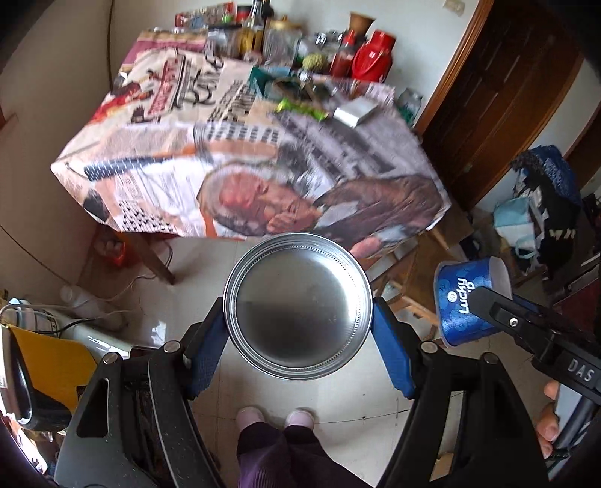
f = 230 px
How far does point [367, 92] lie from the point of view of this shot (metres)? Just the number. 0.520
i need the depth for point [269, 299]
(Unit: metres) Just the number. 0.116
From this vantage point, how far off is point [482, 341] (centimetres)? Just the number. 97.9
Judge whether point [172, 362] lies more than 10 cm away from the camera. no
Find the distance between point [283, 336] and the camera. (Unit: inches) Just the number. 4.4
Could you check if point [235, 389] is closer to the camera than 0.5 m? no
